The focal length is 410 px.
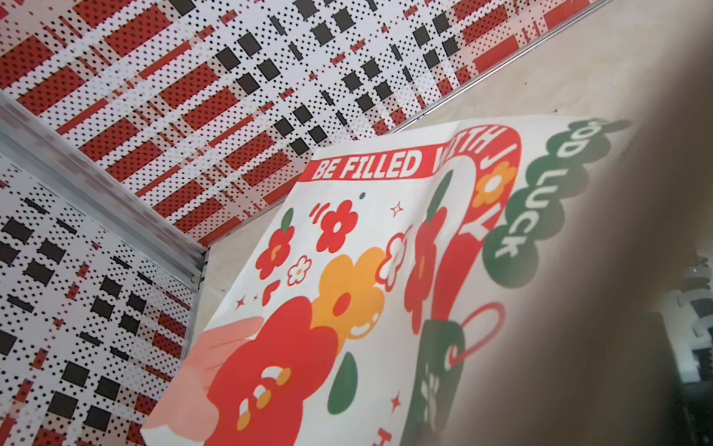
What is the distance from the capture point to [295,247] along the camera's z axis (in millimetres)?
248

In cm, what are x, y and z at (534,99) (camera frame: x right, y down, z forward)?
(20.4, -13.1, 43.3)

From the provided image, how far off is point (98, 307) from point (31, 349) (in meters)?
0.085

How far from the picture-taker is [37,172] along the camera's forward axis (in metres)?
0.539

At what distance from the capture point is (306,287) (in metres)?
0.221

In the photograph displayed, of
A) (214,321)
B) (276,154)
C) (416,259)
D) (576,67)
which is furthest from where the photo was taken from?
(276,154)

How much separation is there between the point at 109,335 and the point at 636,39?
0.665 m

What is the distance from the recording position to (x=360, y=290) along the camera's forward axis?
18.5 centimetres

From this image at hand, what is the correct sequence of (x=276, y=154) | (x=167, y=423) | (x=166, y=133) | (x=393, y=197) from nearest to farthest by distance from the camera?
1. (x=393, y=197)
2. (x=167, y=423)
3. (x=166, y=133)
4. (x=276, y=154)

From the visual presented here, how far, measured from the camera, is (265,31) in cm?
51.5

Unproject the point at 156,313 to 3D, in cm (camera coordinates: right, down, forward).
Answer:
(-24.9, 11.0, 59.6)

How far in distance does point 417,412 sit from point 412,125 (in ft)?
1.633

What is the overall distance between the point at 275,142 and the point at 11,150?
0.268m

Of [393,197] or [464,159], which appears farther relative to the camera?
[393,197]

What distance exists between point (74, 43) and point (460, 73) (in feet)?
1.491

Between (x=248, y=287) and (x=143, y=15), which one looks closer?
(x=248, y=287)

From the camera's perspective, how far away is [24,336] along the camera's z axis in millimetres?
450

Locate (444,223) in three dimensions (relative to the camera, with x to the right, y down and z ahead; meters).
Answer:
(0.031, 0.000, 0.138)

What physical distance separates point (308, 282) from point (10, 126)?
455mm

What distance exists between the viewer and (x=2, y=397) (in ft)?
1.349

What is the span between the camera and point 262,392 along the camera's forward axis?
0.203m

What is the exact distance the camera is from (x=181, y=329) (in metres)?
0.617

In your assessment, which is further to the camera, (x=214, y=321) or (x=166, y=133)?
(x=166, y=133)
